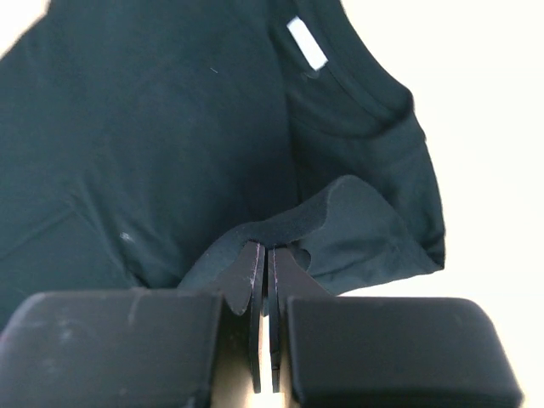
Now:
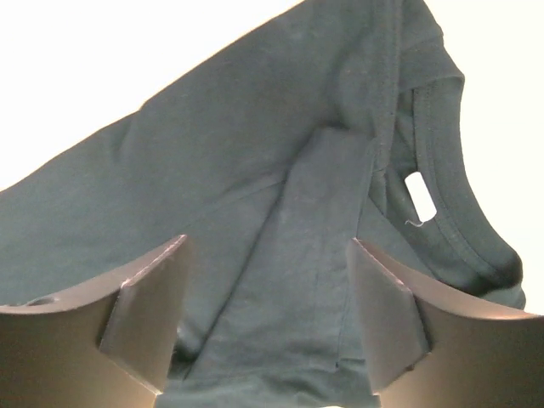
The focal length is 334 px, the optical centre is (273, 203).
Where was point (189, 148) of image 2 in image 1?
[97, 35]
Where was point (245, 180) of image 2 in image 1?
[152, 59]
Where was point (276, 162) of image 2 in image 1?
[175, 34]
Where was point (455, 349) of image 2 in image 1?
on the gripper
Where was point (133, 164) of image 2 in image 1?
[54, 62]
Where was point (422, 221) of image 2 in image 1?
[315, 70]
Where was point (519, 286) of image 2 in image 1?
[413, 118]
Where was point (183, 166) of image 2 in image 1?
[96, 55]
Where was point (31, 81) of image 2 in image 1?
out of view
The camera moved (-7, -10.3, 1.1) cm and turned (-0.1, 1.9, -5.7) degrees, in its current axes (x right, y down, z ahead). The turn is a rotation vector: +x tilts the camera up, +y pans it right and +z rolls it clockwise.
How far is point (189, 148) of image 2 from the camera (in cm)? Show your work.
Match in image 1: (97, 35)
Lens distortion: small
Corrected for the turn = (97, 35) rotated by (0.1, -1.9, 5.7) degrees = (101, 14)
Shift in y = 14 - 148 = -134 px
Pixels from centre = 14 - 203 = -189 px
Depth = (focal length * move down - pixels from centre * move ahead) / shift = (334 * (-10.3) - (-189) * 1.1) / (-134) = (-3440.2 - (-207.9)) / (-134) = -3232.3 / (-134) = 24.1 cm
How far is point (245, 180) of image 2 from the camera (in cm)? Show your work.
Match in image 1: (152, 59)
Lens distortion: small
Corrected for the turn = (152, 59) rotated by (0.1, -1.9, 5.7) degrees = (154, 45)
Shift in y = 45 - 180 = -135 px
Pixels from centre = 45 - 203 = -158 px
Depth = (focal length * move down - pixels from centre * move ahead) / shift = (334 * (-10.3) - (-158) * 1.1) / (-135) = (-3440.2 - (-173.8)) / (-135) = -3266.4 / (-135) = 24.2 cm
